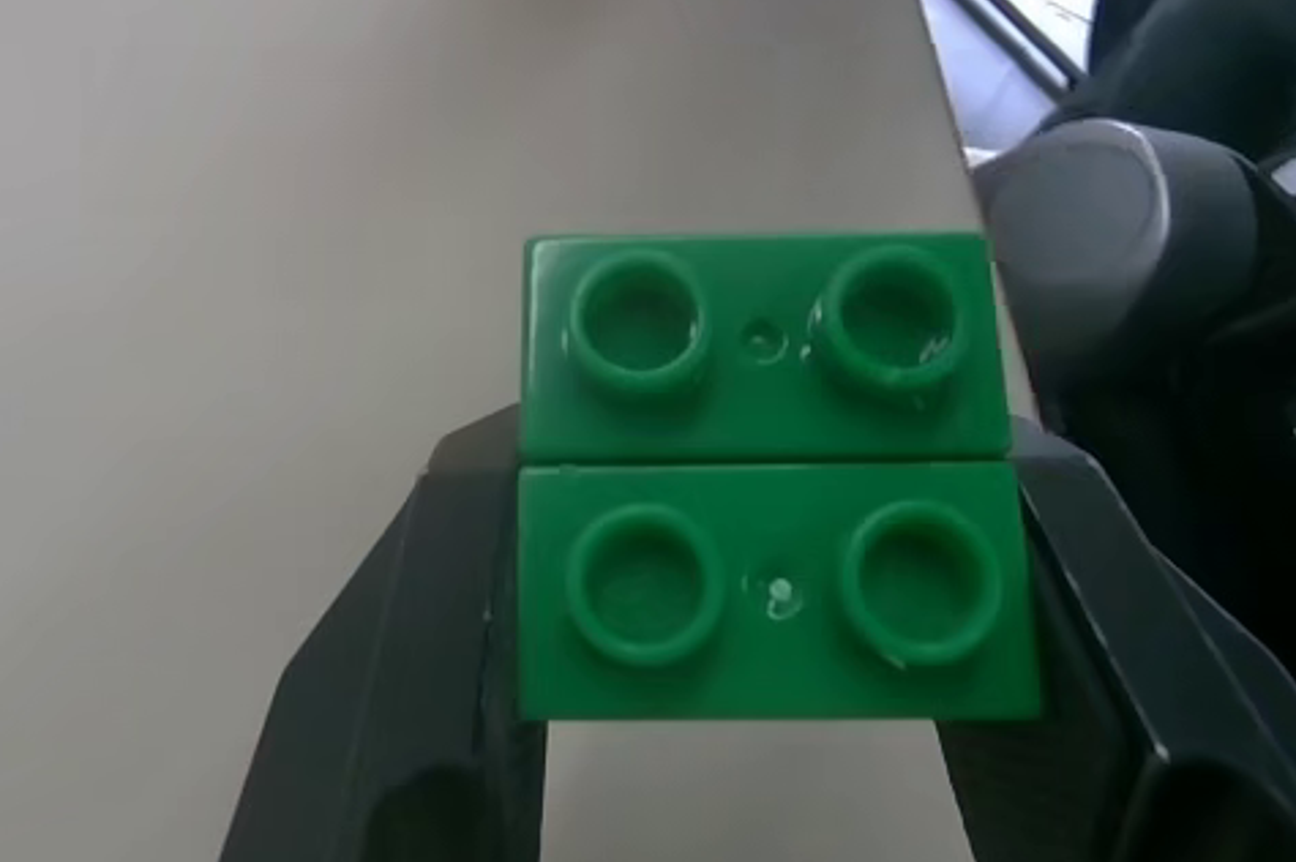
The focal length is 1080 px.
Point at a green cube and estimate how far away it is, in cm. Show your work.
Position in the image: (672, 347)
Opposite edges: (524, 351), (996, 346)
Apparent span = √((996 − 524)² + (351 − 346)²) = 472 px
Physical span ≈ 3.4 cm
Distance from the camera = focal length × physical span / apparent span = 1080 × 3.4 / 472 = 7.8 cm
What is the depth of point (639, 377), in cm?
7.3
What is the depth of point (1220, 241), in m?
0.361
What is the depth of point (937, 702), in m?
0.068
